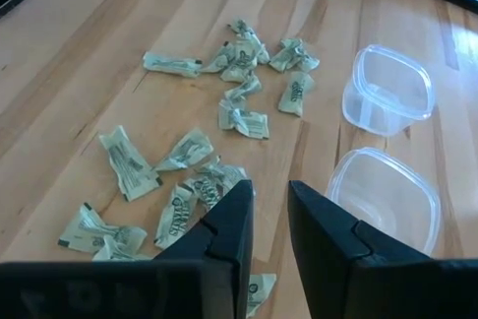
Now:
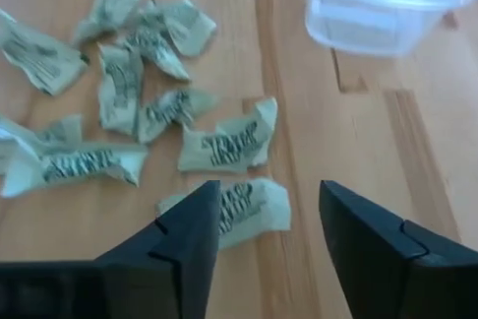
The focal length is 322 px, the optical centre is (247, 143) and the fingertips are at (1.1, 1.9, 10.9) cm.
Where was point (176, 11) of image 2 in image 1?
[233, 176]
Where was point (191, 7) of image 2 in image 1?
[244, 176]
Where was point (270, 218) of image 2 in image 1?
out of view
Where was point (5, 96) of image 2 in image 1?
[96, 188]
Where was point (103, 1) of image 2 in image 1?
[187, 142]
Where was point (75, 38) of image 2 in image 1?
[160, 167]
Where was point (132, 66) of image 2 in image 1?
[189, 203]
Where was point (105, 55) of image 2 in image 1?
[177, 192]
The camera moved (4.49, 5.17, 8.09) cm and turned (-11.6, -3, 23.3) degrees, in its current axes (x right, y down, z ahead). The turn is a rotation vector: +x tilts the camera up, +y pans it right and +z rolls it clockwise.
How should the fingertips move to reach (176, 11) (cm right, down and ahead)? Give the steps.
Match in image 1: (233, 176)
Lens distortion: small
Without the rotation = (233, 176) rotated by (11.6, 3, -23.3) degrees = (251, 112)
Parallax in y = 112 − 11 = 101 px
Pixels from centre = 112 − 143 = -31 px
Depth = (focal length × move down − pixels from centre × move ahead) / parallax = (322 × 5.17 − (-31) × 8.09) / 101 = (1664.74 − (-250.79)) / 101 = 1915.53 / 101 = 19.0 cm
Right of the camera = (x − centre x) × depth / focal length = (176 − 247) × 19.0 / 322 = -4.2 cm
Down from the camera = (y − centre y) × depth / focal length = (11 − 143) × 19.0 / 322 = -7.8 cm
From the fingertips = (right, down, depth) − fingertips = (-4.2, -7.8, 19.0) − (1.1, 1.9, 10.9) = (-5.3, -9.7, 8.1) cm
Between the fingers? no
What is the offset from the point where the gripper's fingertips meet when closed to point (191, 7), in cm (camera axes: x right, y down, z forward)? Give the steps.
Match in image 1: (244, 176)
Lens distortion: small
Without the rotation = (244, 176) rotated by (11.6, 3, -23.3) degrees = (261, 107)
Parallax in y = 107 − 7 = 100 px
Pixels from centre = 107 − 143 = -36 px
Depth = (focal length × move down − pixels from centre × move ahead) / parallax = (322 × 5.17 − (-36) × 8.09) / 100 = (1664.74 − (-291.24)) / 100 = 1955.98 / 100 = 19.6 cm
Right of the camera = (x − centre x) × depth / focal length = (191 − 247) × 19.6 / 322 = -3.4 cm
Down from the camera = (y − centre y) × depth / focal length = (7 − 143) × 19.6 / 322 = -8.3 cm
From the fingertips = (right, down, depth) − fingertips = (-3.4, -8.3, 19.6) − (1.1, 1.9, 10.9) = (-4.5, -10.2, 8.7) cm
Between the fingers? no
